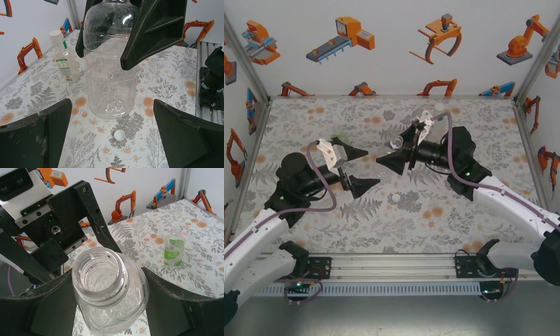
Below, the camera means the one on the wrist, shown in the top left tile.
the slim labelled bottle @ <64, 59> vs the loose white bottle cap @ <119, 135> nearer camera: The loose white bottle cap.
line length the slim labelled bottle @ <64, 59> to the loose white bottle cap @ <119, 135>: 305 mm.
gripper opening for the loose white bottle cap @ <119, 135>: 32 mm.
